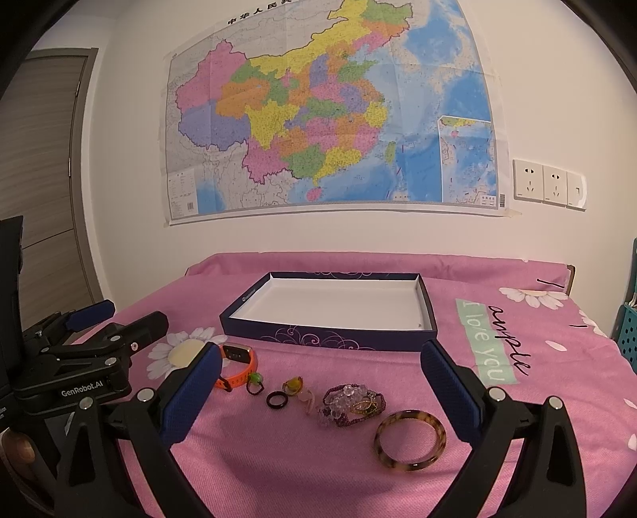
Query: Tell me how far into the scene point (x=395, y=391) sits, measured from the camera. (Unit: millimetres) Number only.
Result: 222
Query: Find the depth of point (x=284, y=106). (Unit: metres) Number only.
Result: 0.464
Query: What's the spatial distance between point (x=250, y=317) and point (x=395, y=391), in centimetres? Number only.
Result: 25.7
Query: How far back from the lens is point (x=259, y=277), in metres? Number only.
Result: 0.564
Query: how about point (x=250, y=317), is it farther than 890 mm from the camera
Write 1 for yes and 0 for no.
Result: 0
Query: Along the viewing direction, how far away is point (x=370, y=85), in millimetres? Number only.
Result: 399
